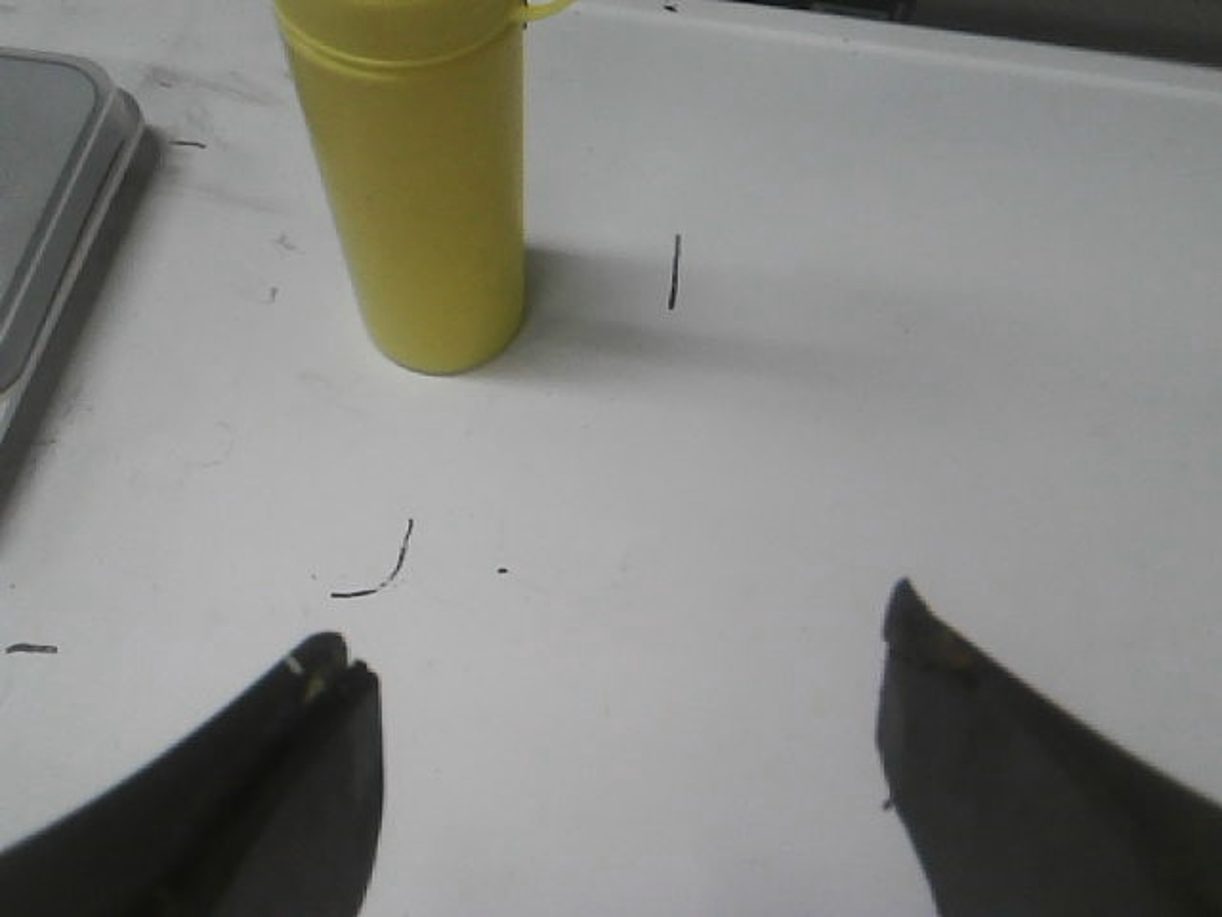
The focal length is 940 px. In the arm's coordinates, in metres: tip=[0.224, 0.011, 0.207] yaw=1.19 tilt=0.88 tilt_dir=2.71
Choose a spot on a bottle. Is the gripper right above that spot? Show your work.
Bottle: pixel (409, 85)
Going straight down, the gripper lands at: (594, 865)
Error right in the picture ≈ -0.047 m
Error up in the picture ≈ 0.162 m
Picture right, in the arm's axes = (cos(yaw), sin(yaw)) = (cos(1.19), sin(1.19)) = (0.372, 0.928)
Picture up, in the arm's axes = (-sin(yaw), cos(yaw)) = (-0.928, 0.372)
Move = error right × picture right + error up × picture up = -0.047 × (0.372, 0.928) + 0.162 × (-0.928, 0.372) = (-0.168, 0.017) m
New position = tip + move = (0.224, 0.011) + (-0.168, 0.017) = (0.056, 0.028) m
Distance to move = √((-0.168)² + 0.017²) = 0.169 m
Lined up (within 0.02 m)? 0.169 ≥ 0.02, so no
